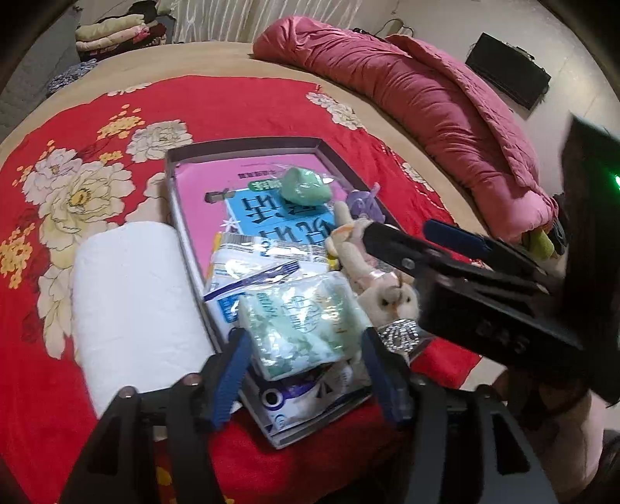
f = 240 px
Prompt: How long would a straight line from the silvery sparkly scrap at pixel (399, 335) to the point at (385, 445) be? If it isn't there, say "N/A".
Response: 10.8 centimetres

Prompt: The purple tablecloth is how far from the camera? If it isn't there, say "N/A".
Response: N/A

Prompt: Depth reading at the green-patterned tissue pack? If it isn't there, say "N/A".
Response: 13.6 centimetres

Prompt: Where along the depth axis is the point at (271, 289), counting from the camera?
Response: 14.2 centimetres

